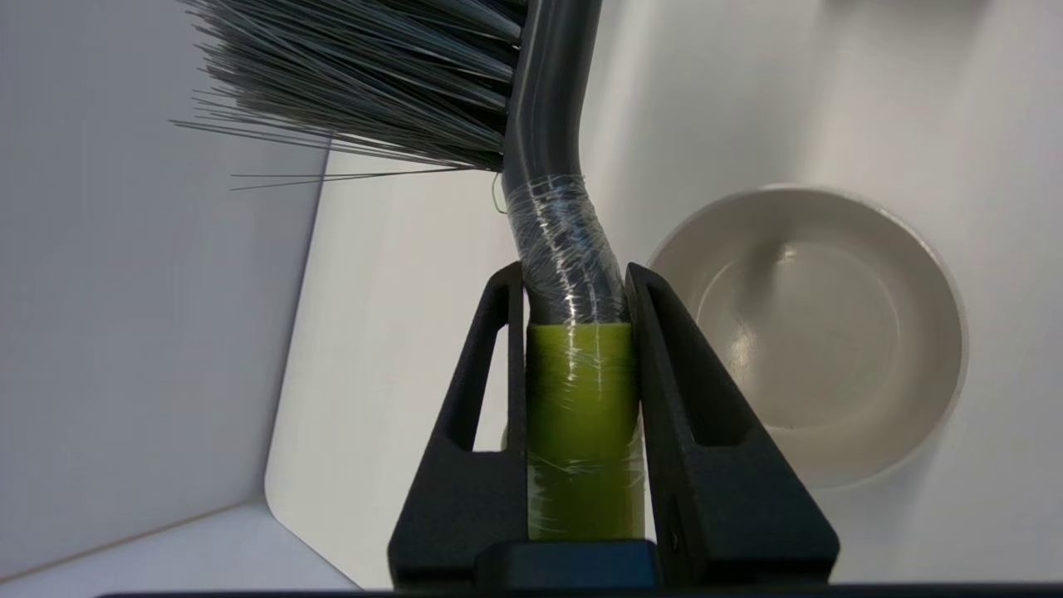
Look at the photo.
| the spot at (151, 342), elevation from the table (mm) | 107 |
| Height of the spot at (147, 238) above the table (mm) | 118 |
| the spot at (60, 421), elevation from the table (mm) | 149 |
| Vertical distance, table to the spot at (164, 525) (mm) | 82 |
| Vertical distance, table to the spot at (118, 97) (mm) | 143 |
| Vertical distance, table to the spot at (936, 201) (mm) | 0 |
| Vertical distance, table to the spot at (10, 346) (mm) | 174 |
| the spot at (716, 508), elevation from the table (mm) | 201 |
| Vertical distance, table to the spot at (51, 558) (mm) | 144 |
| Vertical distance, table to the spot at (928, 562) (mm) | 0 |
